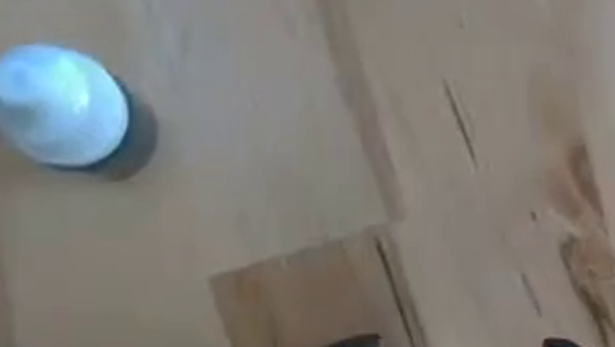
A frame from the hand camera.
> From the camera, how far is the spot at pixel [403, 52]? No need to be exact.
0.15 m
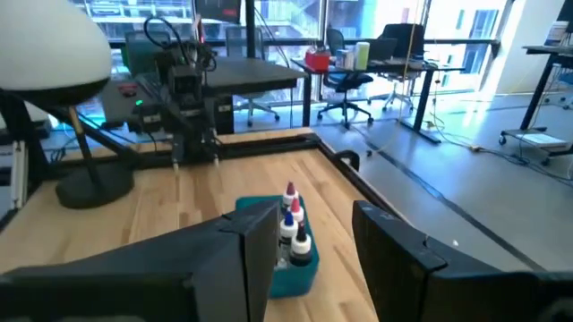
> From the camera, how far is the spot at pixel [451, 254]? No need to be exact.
0.06 m
